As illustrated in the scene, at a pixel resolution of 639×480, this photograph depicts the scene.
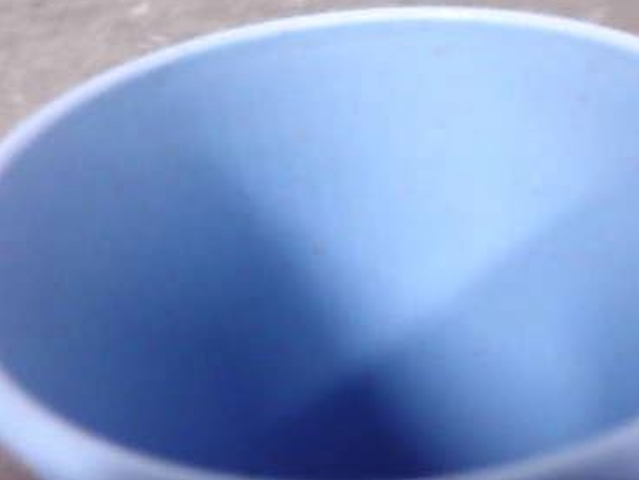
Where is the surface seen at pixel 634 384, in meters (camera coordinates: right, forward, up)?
(0.041, 0.098, -0.019)

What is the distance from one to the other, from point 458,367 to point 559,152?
1.59 inches

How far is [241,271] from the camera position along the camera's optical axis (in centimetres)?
11.6

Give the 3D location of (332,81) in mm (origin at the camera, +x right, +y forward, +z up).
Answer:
(2, 110, 22)

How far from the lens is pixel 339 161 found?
0.12 meters

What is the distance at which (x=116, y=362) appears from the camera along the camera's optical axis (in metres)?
0.10

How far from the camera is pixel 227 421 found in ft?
0.39

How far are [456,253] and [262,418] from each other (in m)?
0.04

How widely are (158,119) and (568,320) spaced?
0.204ft

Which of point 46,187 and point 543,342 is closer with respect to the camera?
point 46,187

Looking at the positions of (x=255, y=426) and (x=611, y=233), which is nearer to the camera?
(x=611, y=233)

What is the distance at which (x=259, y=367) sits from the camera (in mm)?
123

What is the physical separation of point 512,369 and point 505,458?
0.02 m

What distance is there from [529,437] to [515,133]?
0.05 metres

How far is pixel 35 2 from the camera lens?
1.843 ft

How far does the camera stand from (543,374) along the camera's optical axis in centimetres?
11.7

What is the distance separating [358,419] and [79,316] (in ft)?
0.19

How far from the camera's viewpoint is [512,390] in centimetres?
12.2

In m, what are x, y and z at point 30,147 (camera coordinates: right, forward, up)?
(-0.030, 0.088, 0.010)

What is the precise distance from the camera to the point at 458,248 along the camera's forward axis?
4.67 inches

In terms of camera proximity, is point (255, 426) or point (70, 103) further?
point (255, 426)
